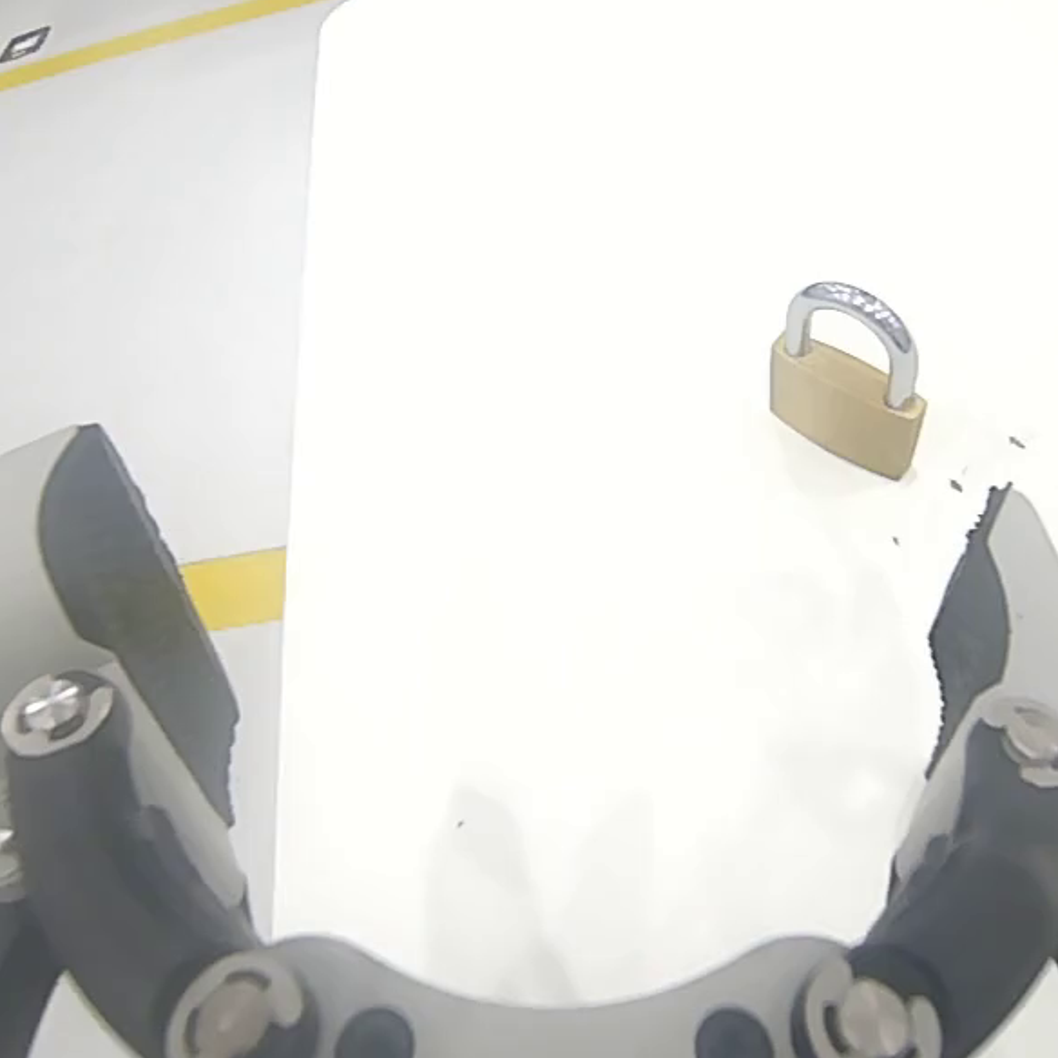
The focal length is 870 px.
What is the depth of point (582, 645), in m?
0.241
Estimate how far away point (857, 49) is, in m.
0.352
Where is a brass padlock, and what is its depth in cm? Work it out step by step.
Position in the image: (866, 413)
Endpoints: (776, 342), (925, 404)
Span in pixels = sqrt((925 - 776)**2 + (404 - 342)**2) = 161 px
Actual span ~ 4.2 cm
Distance from the camera = focal length * actual span / span in pixels = 870 * 4.2 / 161 = 22.7 cm
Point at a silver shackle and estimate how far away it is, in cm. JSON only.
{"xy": [850, 299], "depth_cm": 21.0}
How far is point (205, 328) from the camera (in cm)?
140.5
